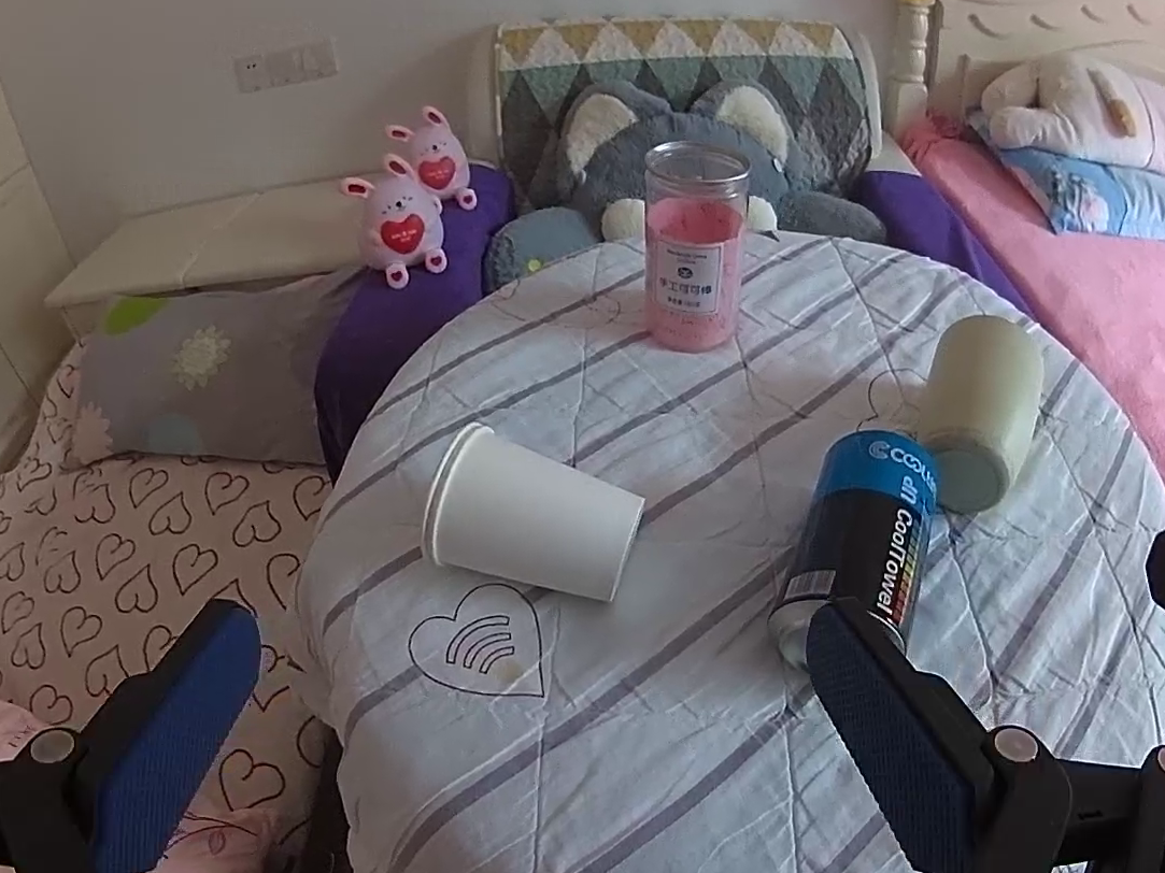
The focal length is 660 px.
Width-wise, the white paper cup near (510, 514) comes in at 2.3 inches.
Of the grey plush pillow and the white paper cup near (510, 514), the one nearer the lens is the white paper cup.
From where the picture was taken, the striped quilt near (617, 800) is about 9.4 inches away.
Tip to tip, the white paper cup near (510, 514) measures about 3.7 inches.
